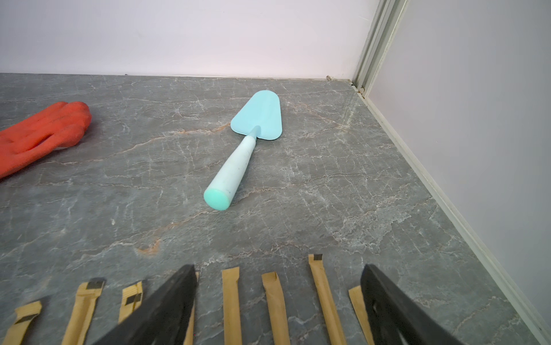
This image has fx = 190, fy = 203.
Judging by eye, the light-blue trowel at x=247, y=149 is 23.2cm from the camera.
Between the spot at pixel x=170, y=11 and the spot at pixel x=352, y=82, the lens is nearest to the spot at pixel x=170, y=11.
The photo places the spot at pixel x=466, y=31 at a depth of 24.8cm.
The spot at pixel x=352, y=82 and the spot at pixel x=328, y=314 are 41.1cm apart.
